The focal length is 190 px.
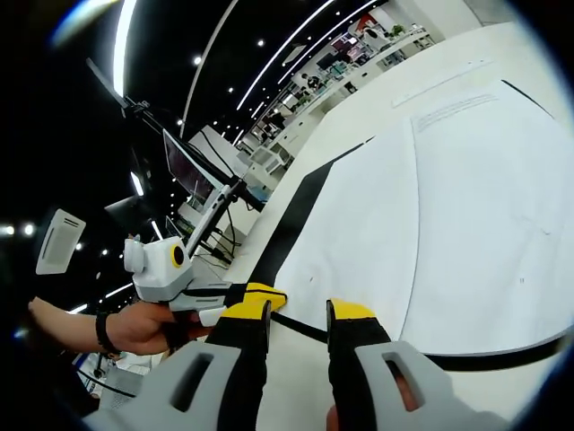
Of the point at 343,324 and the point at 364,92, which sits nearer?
the point at 343,324

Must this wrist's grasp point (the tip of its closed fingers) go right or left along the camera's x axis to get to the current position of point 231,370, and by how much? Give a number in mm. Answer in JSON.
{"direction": "left", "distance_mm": 24}

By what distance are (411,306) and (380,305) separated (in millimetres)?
23

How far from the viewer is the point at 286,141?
2.699 meters

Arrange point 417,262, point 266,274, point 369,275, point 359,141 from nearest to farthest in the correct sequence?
point 417,262 → point 369,275 → point 266,274 → point 359,141

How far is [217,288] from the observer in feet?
0.680

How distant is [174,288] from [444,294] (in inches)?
9.44

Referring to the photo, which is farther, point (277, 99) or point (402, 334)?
point (277, 99)

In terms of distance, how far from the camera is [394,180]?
0.593 ft

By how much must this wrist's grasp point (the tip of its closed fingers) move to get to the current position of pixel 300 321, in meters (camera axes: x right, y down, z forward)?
(0.002, 0.035, 0.038)

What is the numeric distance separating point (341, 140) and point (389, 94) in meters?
0.205

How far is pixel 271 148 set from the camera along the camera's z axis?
10.254 feet

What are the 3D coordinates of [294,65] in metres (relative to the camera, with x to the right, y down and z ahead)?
(0.023, -4.709, 4.392)

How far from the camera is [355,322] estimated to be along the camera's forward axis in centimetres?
7.9

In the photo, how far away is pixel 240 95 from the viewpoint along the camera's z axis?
14.482ft

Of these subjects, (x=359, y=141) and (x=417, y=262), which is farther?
(x=359, y=141)

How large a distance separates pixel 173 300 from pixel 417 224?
9.68 inches

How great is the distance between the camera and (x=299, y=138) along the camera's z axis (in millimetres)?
2559

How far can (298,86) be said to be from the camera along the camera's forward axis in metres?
4.575

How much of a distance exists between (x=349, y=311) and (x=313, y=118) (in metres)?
2.700

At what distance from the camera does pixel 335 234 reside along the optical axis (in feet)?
0.691

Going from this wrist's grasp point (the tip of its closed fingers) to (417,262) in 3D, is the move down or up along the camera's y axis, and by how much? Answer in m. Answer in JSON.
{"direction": "up", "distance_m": 0.033}

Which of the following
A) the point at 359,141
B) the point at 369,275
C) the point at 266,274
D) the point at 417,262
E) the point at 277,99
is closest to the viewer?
the point at 417,262

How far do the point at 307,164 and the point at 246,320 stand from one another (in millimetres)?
490

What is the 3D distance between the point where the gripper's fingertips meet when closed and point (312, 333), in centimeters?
4.7

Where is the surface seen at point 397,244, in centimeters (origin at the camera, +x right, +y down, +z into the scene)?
(8.1, 1.9, 13.1)

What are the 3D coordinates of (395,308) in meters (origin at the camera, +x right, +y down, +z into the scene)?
(0.065, 0.056, 0.100)
